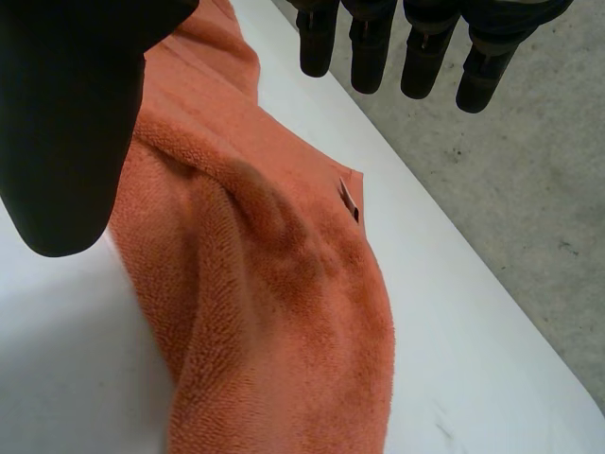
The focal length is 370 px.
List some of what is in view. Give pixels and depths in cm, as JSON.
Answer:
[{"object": "orange towel", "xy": [274, 322], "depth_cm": 21.3}]

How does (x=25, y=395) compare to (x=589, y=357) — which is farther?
(x=589, y=357)

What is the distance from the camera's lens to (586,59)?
48.7 cm

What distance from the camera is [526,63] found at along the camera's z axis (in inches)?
20.63

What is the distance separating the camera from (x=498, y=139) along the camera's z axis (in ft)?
1.842

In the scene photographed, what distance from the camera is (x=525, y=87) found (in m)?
0.530

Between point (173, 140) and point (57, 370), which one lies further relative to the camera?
point (173, 140)

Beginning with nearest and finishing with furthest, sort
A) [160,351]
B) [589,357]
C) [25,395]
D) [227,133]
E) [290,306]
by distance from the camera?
[25,395]
[160,351]
[290,306]
[227,133]
[589,357]

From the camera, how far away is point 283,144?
34.3cm

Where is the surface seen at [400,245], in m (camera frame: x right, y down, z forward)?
(0.115, 0.024, 0.424)

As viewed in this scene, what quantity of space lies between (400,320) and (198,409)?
0.216 meters

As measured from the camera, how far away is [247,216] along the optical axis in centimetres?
23.6

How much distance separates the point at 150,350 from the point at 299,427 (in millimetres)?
82

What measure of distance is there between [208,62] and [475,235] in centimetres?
48.2

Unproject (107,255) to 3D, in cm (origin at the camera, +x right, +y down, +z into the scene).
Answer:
(-9.7, 1.6, 18.7)

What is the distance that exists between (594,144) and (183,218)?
1.821 ft

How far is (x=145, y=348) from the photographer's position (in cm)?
17.2

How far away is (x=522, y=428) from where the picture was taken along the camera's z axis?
1.163 ft
